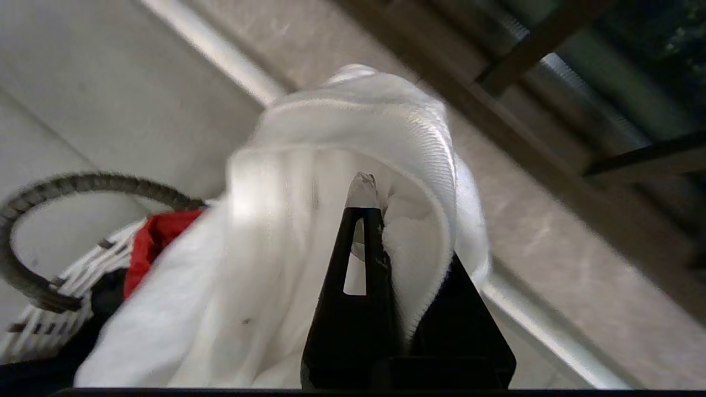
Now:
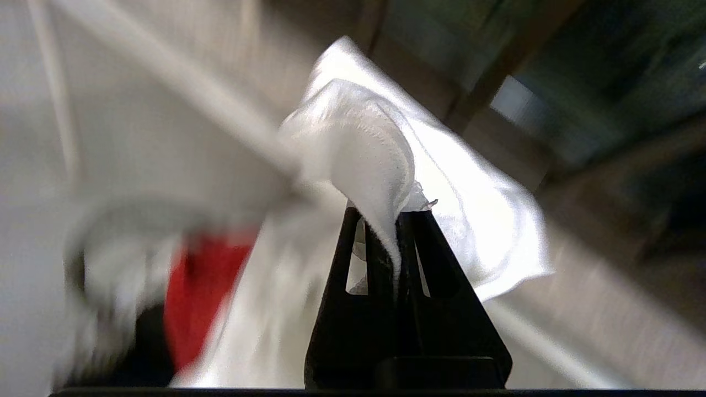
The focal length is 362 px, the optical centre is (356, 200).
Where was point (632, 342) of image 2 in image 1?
[664, 356]
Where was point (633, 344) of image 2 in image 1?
[665, 358]
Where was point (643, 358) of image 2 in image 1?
[674, 374]
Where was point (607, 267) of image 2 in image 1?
[646, 271]
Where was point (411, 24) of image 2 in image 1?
out of view
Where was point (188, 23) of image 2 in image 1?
out of view
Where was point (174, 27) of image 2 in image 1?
out of view
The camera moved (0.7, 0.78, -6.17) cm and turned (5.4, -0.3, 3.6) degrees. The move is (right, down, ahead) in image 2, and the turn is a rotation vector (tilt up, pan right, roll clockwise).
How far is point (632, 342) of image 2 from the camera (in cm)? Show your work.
Same point in image 1: (664, 356)
Lens distortion: small
With the camera's turn undone = (664, 356) rotated by (-5.4, 0.3, -3.6) degrees = (692, 378)
Parallax in x = 692 − 632 = 60 px
Pixels from centre = 692 − 356 = 336 px
Depth = (focal length × move right − pixels from centre × move ahead) ÷ parallax = (362 × 0.7 − 336 × (-6.17)) ÷ 60 = (253.4 − (-2073.12)) ÷ 60 = 2326.52 ÷ 60 = 38.8 cm
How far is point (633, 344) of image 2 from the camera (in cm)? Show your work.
Same point in image 1: (665, 358)
Lens distortion: small
With the camera's turn undone = (665, 358) rotated by (-5.4, 0.3, -3.6) degrees = (693, 380)
Parallax in x = 693 − 633 = 60 px
Pixels from centre = 693 − 356 = 337 px
Depth = (focal length × move right − pixels from centre × move ahead) ÷ parallax = (362 × 0.7 − 337 × (-6.17)) ÷ 60 = (253.4 − (-2079.29)) ÷ 60 = 2332.69 ÷ 60 = 38.9 cm
